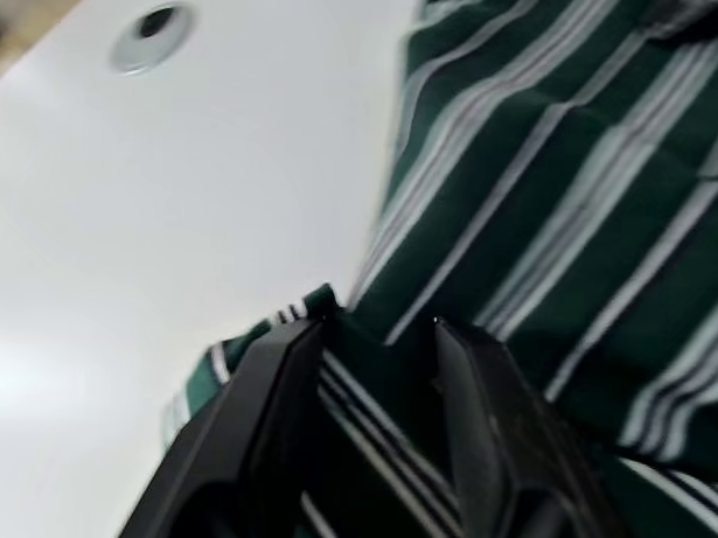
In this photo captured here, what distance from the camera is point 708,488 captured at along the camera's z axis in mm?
74

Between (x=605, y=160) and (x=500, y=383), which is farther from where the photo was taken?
(x=605, y=160)

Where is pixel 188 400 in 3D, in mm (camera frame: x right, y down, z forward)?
(-46, 36, 96)

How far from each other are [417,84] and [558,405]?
0.116 metres

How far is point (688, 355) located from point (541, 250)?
0.044 metres

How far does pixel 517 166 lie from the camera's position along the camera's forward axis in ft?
0.345

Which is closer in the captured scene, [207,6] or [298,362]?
[298,362]

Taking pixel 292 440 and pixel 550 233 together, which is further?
pixel 550 233

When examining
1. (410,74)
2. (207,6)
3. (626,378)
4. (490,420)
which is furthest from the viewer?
(207,6)

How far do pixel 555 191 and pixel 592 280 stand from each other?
1.04 inches

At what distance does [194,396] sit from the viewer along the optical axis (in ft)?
0.309

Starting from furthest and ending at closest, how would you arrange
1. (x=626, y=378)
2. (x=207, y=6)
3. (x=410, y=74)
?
(x=207, y=6)
(x=410, y=74)
(x=626, y=378)

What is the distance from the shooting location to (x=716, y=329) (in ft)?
0.288

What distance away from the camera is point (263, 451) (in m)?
0.057

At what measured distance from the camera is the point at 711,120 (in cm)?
10.9

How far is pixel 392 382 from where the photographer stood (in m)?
0.093

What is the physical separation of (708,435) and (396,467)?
77mm

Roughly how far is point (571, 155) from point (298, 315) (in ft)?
0.303

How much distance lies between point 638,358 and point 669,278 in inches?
0.94

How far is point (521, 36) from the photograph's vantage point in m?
0.144

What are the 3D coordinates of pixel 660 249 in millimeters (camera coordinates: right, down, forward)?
(83, -5, 95)

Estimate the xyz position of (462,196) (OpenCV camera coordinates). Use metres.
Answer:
(0.031, -0.022, 0.106)

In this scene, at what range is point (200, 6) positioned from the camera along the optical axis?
0.239 m
